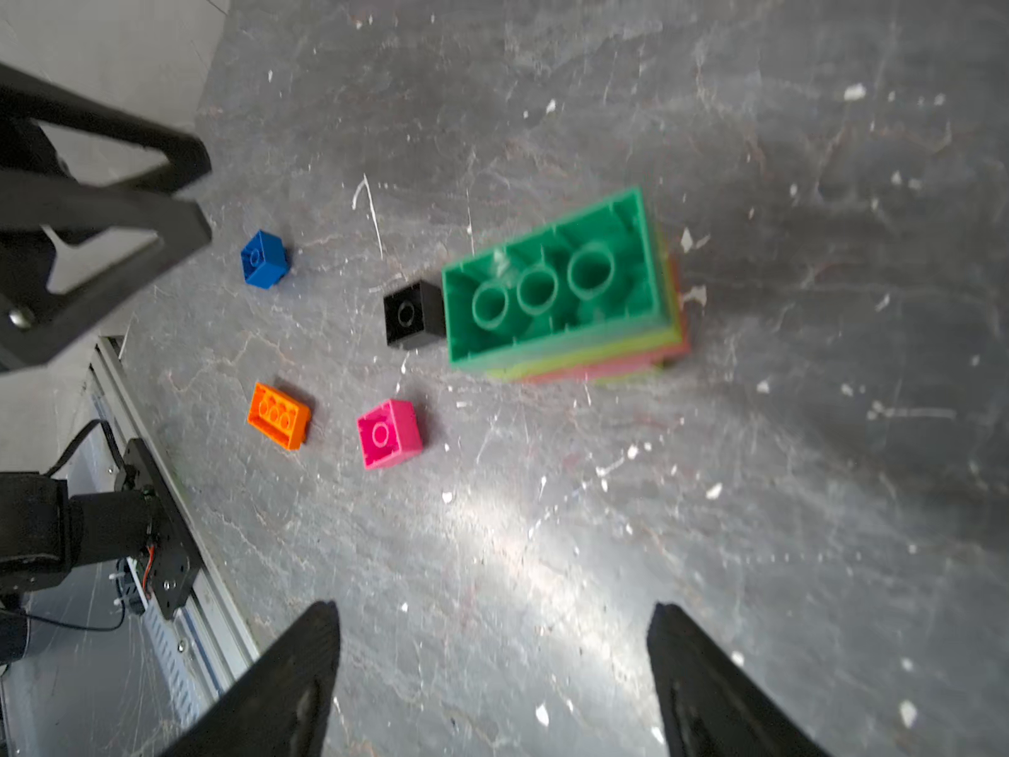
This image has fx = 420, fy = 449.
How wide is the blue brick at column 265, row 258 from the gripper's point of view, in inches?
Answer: Approximately 1.7 inches.
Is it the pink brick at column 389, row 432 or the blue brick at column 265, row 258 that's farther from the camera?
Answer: I'd go with the blue brick.
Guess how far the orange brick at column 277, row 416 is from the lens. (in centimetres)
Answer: About 33.0 centimetres from the camera.
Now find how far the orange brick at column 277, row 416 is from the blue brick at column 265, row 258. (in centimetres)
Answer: approx 11.9 centimetres
